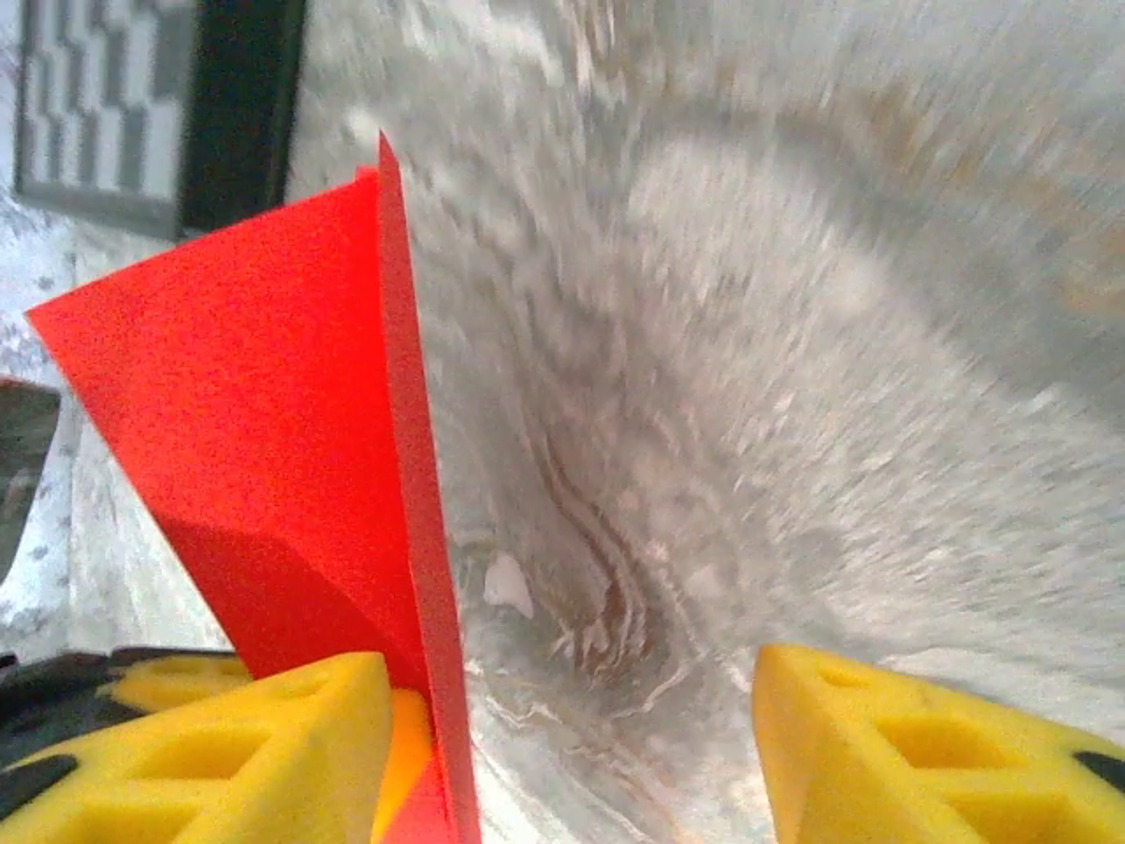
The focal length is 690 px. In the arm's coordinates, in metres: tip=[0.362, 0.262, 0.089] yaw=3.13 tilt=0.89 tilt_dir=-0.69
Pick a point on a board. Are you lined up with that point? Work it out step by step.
Board: pixel (122, 106)
Going straight down, the gripper lands at: (806, 602)
Offset right in the image ≈ -0.313 m
Offset up in the image ≈ 0.211 m
Image right, in the arm's axes = (cos(yaw), sin(yaw)) = (cos(3.13), sin(3.13)) = (-1.000, 0.012)
Image up, in the arm's axes = (-sin(yaw), cos(yaw)) = (-0.012, -1.000)
Move = offset right × image right + offset up × image up = -0.313 × (-1.000, 0.012) + 0.211 × (-0.012, -1.000) = (0.310, -0.215) m
Goal = tip + move = (0.362, 0.262) + (0.310, -0.215) = (0.672, 0.047) m
Distance to move = √(0.310² + (-0.215)²) = 0.377 m
Lined up (within 0.02 m)? 0.377 ≥ 0.02, so no
